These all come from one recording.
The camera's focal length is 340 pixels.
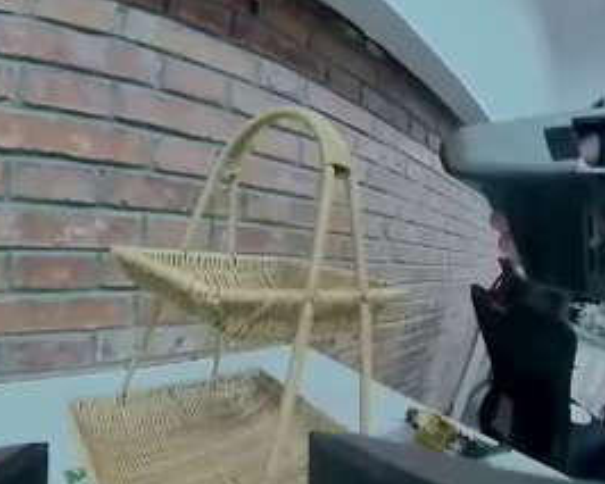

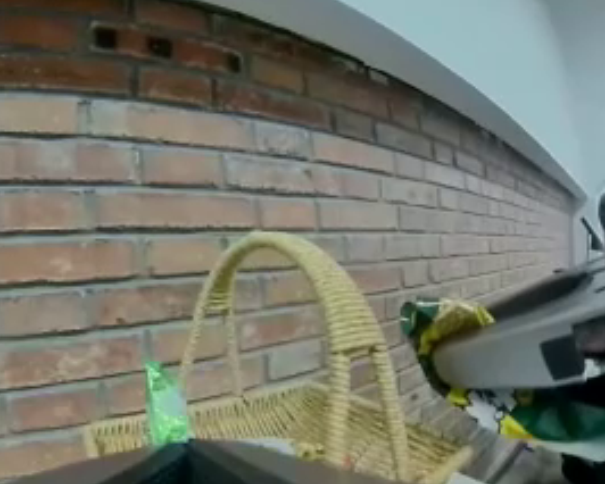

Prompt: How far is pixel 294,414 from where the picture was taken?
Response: 278 millimetres

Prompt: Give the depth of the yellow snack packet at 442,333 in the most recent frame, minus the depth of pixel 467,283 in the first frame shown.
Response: -1455 millimetres

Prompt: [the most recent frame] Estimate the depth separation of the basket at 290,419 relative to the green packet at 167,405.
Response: 129 millimetres

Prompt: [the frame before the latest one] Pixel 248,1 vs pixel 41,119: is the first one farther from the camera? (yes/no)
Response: Yes

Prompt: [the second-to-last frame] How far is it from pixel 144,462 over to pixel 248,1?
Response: 685 millimetres

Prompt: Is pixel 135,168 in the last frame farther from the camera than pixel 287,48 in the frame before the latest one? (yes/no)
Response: No

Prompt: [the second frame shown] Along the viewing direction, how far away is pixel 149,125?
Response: 400 millimetres

